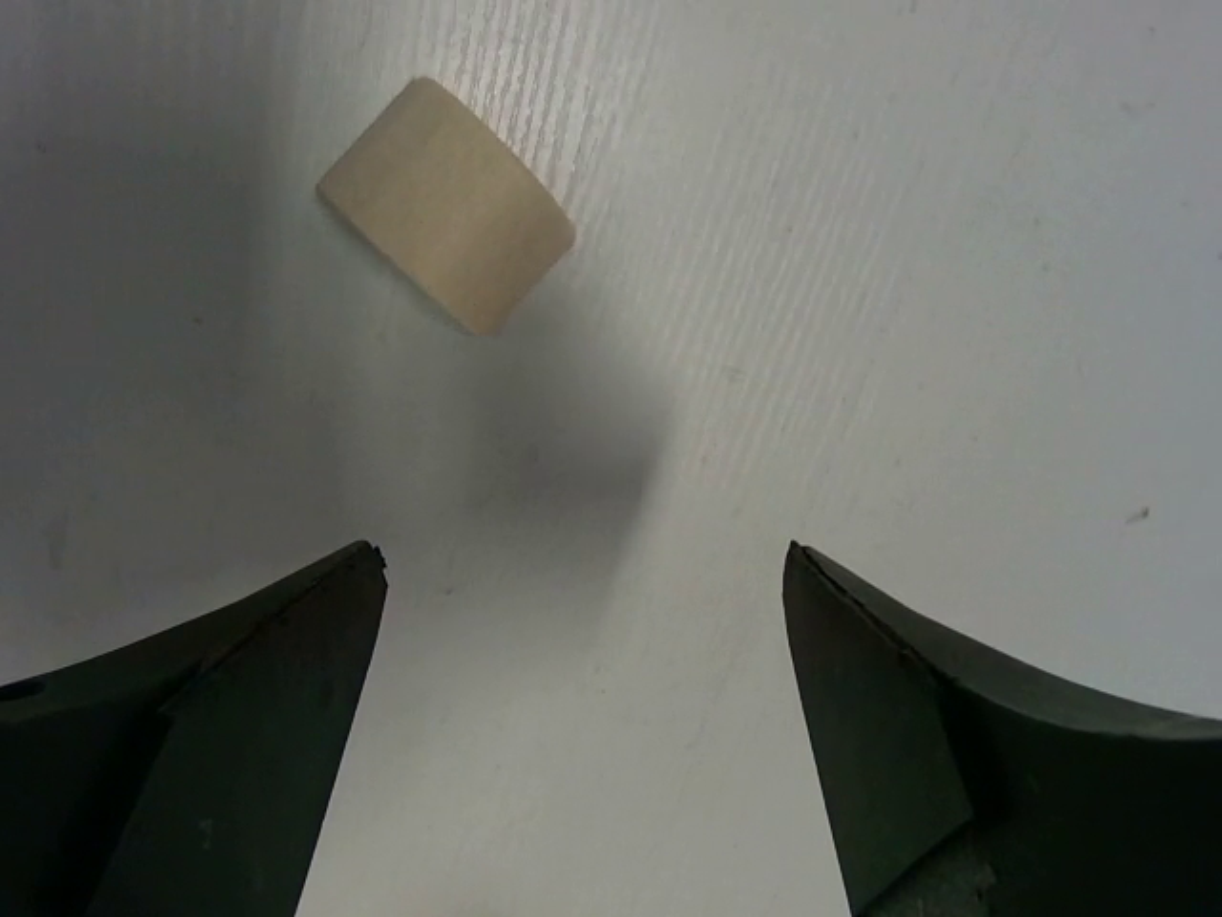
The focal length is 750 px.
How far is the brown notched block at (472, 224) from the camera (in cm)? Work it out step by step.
True size ≈ 4.1 cm
Edges: (369, 129), (535, 282)
Size in the image = sqrt((535 - 369)^2 + (282 - 129)^2) = 226 px
Distance from the camera = focal length * true size / size in the image = 750 * 4.1 / 226 = 13.6 cm
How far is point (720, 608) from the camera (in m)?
0.217
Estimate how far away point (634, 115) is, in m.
0.155
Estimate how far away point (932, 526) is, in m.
0.231
